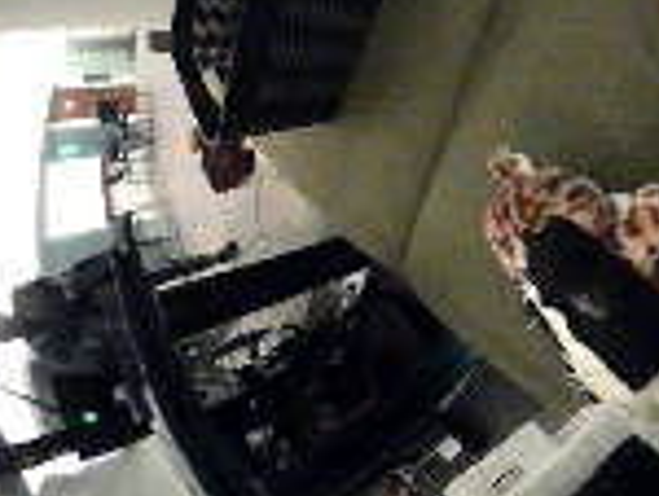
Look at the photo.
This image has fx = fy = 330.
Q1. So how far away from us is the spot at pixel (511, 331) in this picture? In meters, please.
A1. About 0.276 m

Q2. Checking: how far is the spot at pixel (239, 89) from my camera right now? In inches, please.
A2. About 11.1 in

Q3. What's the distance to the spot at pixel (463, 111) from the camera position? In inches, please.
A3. About 9.7 in

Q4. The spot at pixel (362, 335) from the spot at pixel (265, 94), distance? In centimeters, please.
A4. About 52.7 cm

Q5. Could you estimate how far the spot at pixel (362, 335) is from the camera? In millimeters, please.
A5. About 699 mm

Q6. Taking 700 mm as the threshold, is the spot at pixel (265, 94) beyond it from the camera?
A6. Nope

